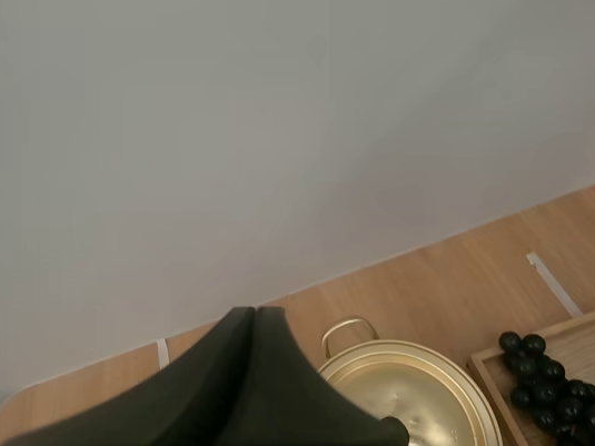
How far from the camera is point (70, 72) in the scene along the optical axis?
0.256 m

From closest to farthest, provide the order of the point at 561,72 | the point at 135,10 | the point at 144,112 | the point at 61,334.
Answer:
the point at 135,10
the point at 144,112
the point at 561,72
the point at 61,334

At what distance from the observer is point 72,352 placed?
0.500 meters

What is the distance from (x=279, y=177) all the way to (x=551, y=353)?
0.321 m

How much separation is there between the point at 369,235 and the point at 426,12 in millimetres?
251

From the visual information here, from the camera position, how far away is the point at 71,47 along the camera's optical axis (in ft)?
0.801

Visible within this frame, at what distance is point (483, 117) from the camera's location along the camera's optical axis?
392 mm

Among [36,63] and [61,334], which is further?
[61,334]

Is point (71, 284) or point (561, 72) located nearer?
point (561, 72)

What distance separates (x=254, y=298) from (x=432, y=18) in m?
0.356

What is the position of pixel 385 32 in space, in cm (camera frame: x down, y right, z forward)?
(-13.1, 6.1, 29.5)

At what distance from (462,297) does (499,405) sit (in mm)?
126

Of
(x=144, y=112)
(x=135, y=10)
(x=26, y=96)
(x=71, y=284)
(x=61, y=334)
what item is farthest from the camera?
(x=61, y=334)

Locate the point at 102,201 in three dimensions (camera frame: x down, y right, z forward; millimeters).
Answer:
(-17, -153, 343)

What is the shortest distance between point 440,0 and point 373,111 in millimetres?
93

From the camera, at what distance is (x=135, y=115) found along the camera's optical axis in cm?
29.0

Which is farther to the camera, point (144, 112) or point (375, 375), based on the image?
point (375, 375)

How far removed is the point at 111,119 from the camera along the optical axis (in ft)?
0.947

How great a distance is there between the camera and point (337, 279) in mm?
535

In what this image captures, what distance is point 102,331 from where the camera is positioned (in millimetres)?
488

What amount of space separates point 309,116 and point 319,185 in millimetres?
82

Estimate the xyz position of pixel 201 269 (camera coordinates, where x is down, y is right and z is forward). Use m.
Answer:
(0.048, -0.099, 0.450)

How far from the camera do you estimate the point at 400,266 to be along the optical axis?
52.7cm
